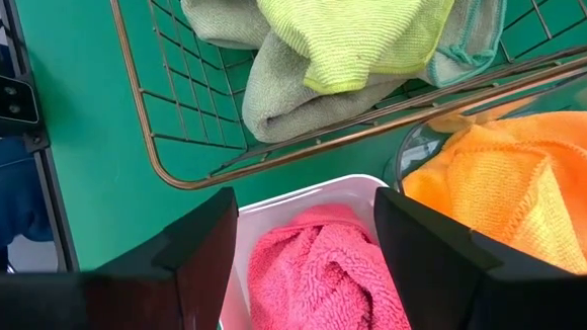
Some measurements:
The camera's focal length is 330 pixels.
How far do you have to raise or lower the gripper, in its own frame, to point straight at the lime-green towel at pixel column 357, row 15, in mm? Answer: up by 61 mm
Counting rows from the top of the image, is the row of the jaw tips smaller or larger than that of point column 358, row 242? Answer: smaller
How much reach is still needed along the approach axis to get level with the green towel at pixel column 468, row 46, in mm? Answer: 173 mm
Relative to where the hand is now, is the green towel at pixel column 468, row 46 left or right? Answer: right
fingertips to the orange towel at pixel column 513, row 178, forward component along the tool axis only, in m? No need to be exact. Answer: 0.06 m
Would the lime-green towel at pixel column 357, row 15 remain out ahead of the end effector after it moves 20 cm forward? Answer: no
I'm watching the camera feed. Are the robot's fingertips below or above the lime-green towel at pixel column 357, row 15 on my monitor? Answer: below
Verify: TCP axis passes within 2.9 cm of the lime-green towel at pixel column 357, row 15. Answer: no
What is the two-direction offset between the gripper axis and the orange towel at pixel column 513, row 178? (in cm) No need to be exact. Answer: right by 12 cm and down by 2 cm
